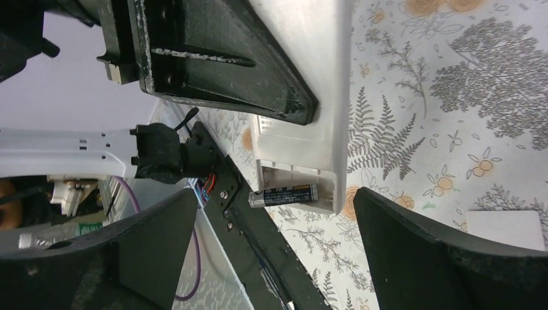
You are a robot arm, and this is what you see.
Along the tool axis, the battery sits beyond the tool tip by 7 mm.
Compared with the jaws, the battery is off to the right.
